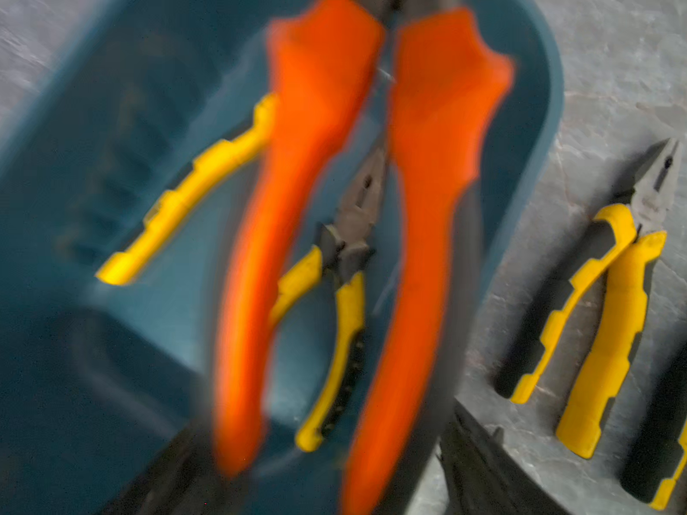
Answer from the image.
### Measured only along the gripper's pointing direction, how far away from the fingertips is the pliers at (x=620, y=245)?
Approx. 8.1 centimetres.

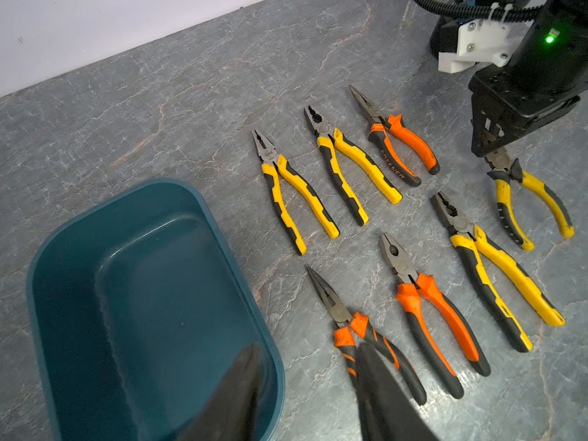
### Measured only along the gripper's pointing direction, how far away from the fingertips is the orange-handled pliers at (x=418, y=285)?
Approx. 14.6 centimetres.

